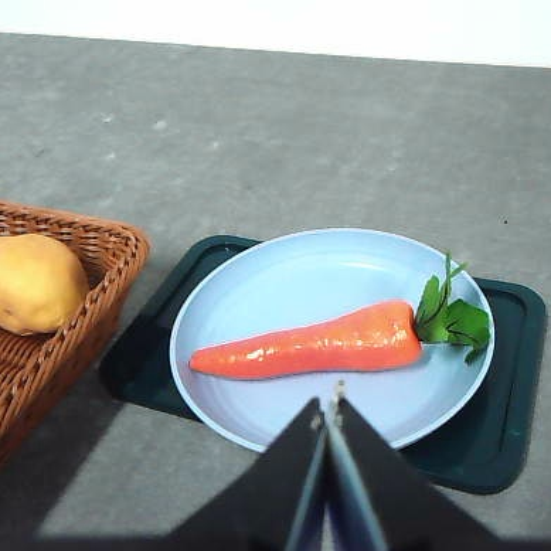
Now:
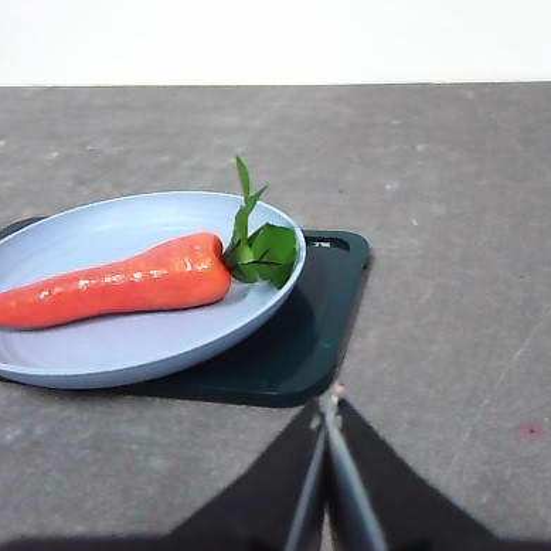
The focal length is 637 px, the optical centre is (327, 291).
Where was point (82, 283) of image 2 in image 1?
[293, 347]
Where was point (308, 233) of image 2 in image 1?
[482, 283]
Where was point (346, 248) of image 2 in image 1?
[523, 309]
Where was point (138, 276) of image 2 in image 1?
[341, 345]
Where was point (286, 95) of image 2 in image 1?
[436, 77]
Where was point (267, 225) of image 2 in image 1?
[459, 302]
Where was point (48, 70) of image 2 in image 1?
[193, 30]
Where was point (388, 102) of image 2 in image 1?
[547, 96]
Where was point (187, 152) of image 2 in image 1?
[344, 152]
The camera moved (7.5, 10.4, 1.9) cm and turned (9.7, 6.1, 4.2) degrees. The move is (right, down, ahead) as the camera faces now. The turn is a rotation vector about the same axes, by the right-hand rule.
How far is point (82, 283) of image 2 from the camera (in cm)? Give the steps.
In image 1: (293, 347)
Lens distortion: small
Without the rotation = (293, 347) rotated by (-9.7, -6.1, -4.2) degrees = (231, 465)
Disparity in y = 465 - 283 = 182 px
Pixels from centre = 465 - 291 = 174 px
Depth = (focal length * move down - pixels from centre * move ahead) / disparity = (637 * 10.4 - 174 * 1.9) / 182 = (6624.8 - 330.6) / 182 = 6294.2 / 182 = 34.6 cm
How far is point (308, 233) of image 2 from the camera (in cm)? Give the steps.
In image 1: (482, 283)
Lens distortion: small
Without the rotation = (482, 283) rotated by (-9.7, -6.1, -4.2) degrees = (416, 382)
Disparity in y = 382 - 233 = 149 px
Pixels from centre = 382 - 291 = 91 px
Depth = (focal length * move down - pixels from centre * move ahead) / disparity = (637 * 10.4 - 91 * 1.9) / 149 = (6624.8 - 172.9) / 149 = 6451.9 / 149 = 43.3 cm
